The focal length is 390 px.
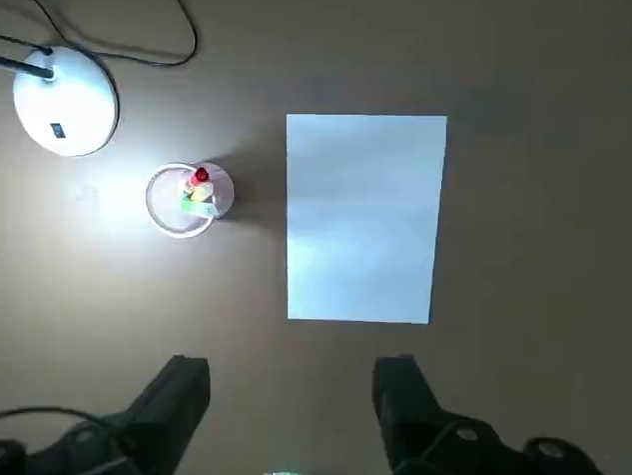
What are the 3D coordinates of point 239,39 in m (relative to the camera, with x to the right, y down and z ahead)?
(-0.099, -0.255, 0.498)

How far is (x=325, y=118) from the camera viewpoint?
0.516m

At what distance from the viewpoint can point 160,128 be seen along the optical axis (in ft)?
1.739

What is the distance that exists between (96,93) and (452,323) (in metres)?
0.592

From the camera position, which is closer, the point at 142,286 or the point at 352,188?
the point at 352,188

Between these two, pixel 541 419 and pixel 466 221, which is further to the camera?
pixel 541 419

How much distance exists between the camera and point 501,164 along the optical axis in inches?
20.40

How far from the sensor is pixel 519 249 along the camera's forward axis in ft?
1.786

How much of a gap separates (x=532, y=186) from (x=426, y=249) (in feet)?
0.542

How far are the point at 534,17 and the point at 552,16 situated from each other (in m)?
0.021

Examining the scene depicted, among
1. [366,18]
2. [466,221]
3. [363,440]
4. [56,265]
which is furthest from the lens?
[363,440]

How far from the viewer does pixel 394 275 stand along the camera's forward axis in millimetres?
562

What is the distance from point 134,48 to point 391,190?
1.281 feet

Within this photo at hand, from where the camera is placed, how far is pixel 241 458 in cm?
65.4

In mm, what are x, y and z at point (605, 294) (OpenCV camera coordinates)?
(422, 83, 553)

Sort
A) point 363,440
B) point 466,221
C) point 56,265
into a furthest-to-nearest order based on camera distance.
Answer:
1. point 363,440
2. point 56,265
3. point 466,221

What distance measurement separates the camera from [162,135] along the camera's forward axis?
0.532 meters

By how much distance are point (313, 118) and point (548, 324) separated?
45.8 centimetres

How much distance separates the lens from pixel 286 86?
509mm

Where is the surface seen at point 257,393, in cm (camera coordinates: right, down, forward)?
(-9.5, 25.2, 62.1)

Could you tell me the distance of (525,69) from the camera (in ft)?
1.604

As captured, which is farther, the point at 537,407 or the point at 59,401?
the point at 59,401

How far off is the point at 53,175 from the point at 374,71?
47.3 centimetres
